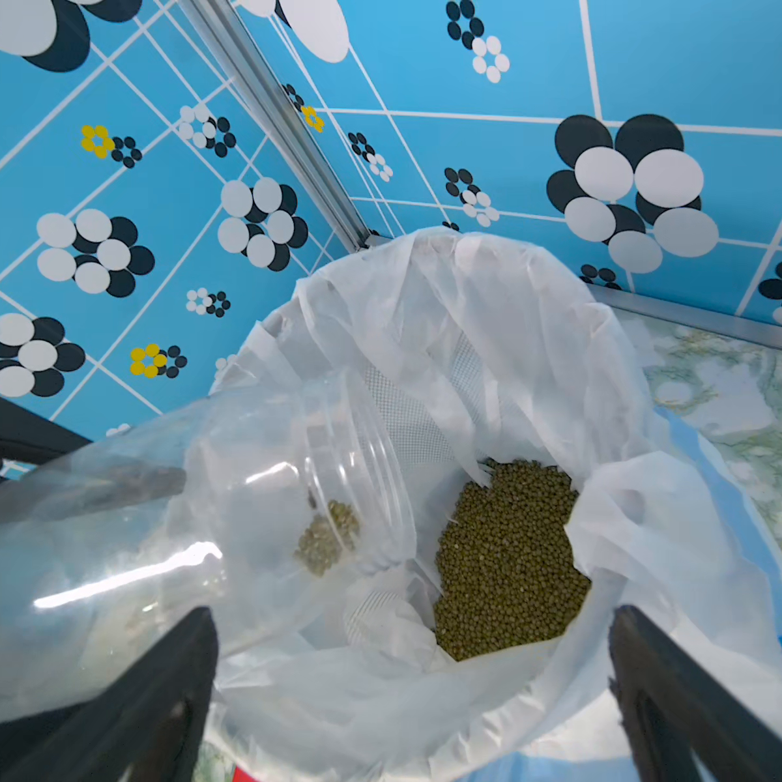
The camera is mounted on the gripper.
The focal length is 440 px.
The gripper's remaining advance to be level with the white bag located at (497, 325) is eighteen centimetres.
Horizontally, the white bag located at (497, 325) is offset from the gripper to the right.
